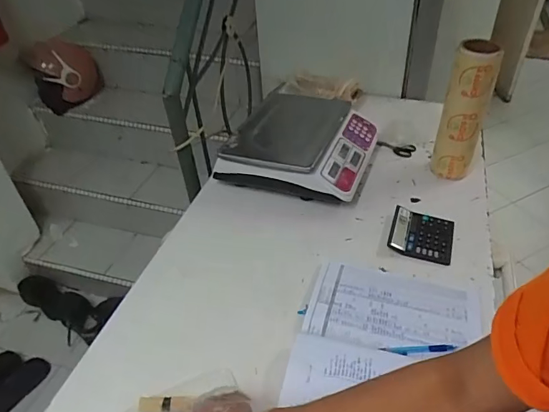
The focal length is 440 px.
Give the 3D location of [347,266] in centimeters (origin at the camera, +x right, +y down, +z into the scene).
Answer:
(14.2, 11.7, 85.2)

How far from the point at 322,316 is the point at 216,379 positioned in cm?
20.3

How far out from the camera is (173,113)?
40.67 inches

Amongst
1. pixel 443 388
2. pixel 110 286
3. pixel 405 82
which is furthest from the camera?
pixel 110 286

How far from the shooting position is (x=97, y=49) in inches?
72.33

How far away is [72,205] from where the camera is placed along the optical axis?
6.018 feet

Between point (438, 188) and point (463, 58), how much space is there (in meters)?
0.31

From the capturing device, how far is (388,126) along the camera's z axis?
1.18 m

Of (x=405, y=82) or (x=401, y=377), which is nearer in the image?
(x=401, y=377)

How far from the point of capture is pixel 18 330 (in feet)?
5.45

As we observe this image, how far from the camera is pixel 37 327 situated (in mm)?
1660

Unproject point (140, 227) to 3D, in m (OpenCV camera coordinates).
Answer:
(-0.540, 0.087, 1.823)

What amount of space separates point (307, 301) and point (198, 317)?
0.645 ft

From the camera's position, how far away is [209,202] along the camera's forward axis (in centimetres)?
101.1

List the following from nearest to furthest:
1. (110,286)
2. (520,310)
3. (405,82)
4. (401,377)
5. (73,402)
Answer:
(520,310), (401,377), (73,402), (405,82), (110,286)

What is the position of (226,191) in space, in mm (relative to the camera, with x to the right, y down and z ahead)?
(-110, -34, 1025)

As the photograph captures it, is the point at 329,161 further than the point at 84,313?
No

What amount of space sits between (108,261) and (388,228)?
1226mm

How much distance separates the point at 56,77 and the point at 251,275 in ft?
4.25

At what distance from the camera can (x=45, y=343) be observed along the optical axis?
1608 millimetres

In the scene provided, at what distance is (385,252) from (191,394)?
450 millimetres

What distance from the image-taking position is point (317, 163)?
96.6 centimetres
